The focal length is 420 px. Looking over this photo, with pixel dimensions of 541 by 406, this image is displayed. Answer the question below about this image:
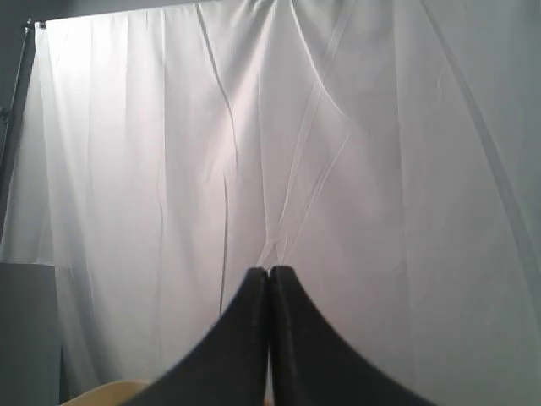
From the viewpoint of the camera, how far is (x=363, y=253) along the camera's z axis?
2.647 feet

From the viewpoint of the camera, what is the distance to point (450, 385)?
72.8 centimetres

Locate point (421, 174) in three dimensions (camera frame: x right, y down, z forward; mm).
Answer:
(286, -20, 784)

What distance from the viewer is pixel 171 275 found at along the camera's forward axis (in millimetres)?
960

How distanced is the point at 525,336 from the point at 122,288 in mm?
840

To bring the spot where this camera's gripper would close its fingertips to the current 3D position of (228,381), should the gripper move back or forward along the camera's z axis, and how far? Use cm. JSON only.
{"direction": "back", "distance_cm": 5.5}

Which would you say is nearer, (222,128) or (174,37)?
(222,128)

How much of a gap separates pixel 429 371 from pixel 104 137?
908 mm

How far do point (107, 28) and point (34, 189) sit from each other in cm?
50.5

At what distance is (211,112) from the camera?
977 millimetres

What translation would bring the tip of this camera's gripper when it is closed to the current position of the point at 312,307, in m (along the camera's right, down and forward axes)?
(0.010, -0.005, -0.027)

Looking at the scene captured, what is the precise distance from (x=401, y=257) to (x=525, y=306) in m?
0.21

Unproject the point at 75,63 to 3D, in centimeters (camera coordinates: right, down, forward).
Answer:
(-53.2, -33.4, 115.6)

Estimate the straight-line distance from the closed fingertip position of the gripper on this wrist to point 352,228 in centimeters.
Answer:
72.3

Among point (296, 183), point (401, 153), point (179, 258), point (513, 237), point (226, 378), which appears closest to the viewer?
point (226, 378)

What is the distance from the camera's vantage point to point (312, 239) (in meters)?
0.85

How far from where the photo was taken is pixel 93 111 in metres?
1.11

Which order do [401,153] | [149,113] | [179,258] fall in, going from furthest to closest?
1. [149,113]
2. [179,258]
3. [401,153]

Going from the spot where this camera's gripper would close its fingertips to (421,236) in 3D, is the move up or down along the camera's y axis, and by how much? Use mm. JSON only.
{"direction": "down", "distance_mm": 62}

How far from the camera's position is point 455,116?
780 mm

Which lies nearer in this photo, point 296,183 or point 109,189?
point 296,183

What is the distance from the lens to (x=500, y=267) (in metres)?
0.72

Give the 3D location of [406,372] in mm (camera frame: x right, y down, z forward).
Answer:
(246, 336, 756)

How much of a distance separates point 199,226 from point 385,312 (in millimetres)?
435

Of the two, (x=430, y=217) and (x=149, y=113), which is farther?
(x=149, y=113)

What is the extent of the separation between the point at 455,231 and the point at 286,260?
1.078 ft

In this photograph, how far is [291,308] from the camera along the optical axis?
0.298 feet
